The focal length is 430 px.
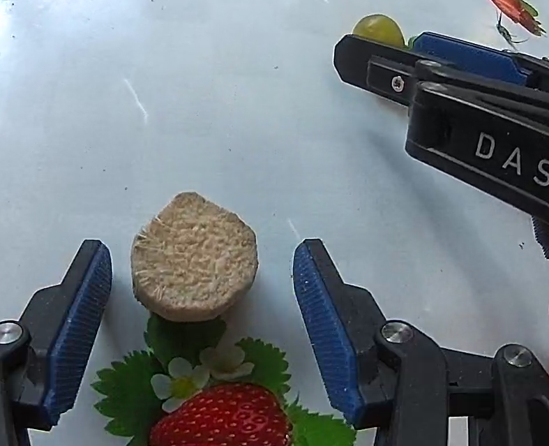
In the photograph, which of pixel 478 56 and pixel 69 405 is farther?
pixel 478 56

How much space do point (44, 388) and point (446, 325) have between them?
0.139 m

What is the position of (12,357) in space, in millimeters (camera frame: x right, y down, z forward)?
(-48, 29, 70)

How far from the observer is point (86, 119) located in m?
0.140

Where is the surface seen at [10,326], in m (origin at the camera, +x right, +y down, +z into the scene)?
(-0.052, 0.024, 0.075)

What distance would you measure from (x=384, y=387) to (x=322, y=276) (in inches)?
1.45

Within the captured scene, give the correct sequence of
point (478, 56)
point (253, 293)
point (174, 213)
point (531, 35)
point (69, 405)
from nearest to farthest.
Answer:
1. point (69, 405)
2. point (174, 213)
3. point (253, 293)
4. point (478, 56)
5. point (531, 35)

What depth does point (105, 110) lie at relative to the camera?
0.473 ft

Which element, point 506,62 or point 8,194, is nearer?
point 8,194

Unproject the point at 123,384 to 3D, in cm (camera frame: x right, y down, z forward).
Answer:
(-4.2, 4.9, 11.5)

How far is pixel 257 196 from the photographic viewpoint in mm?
150

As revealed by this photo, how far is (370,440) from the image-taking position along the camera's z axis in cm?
13.1

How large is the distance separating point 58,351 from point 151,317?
5.1cm

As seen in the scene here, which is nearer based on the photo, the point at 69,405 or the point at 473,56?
the point at 69,405

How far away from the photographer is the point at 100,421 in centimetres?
10.9

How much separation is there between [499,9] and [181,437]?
0.338 m

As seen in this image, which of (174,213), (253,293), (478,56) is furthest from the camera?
(478,56)

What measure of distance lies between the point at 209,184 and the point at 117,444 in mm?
91

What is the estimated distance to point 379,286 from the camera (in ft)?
0.500

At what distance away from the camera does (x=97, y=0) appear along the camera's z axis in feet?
0.532

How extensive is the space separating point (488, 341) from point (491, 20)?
0.224 meters

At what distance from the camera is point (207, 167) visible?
149mm

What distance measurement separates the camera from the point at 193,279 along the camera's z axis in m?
0.106
